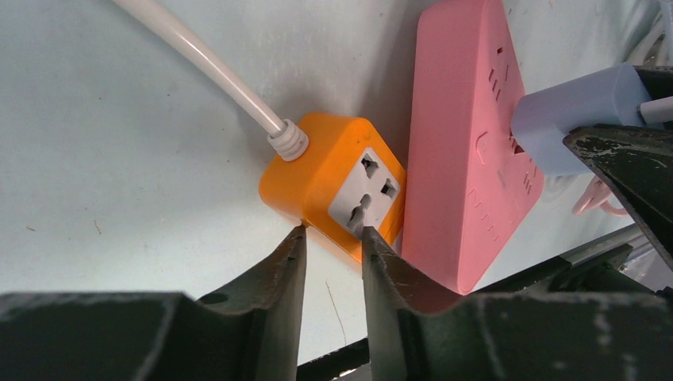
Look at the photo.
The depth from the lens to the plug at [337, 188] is 5 inches.
